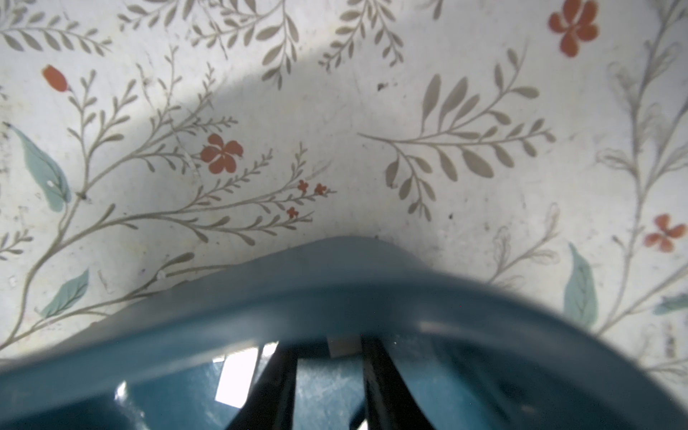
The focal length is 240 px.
> Please compute the straight-line distance between the point at (244, 19) and the point at (540, 70). Answer in centimeters. A rough figure will do. Reply in plain English.
I get 10 centimeters.
> Camera distance of the point at (244, 19), in centimeters? A rough figure will do. Reply in plain English.
It's roughly 8 centimeters from the lens.
> How distant is the point at (123, 91) from the point at (230, 190), in centimeters? A rough figure will do. Reply in plain English.
approx 5 centimeters
> The point at (431, 259) to the point at (216, 117), how far, in centimeters? A rough figure will do. Reply in plain English.
It comes to 9 centimeters.
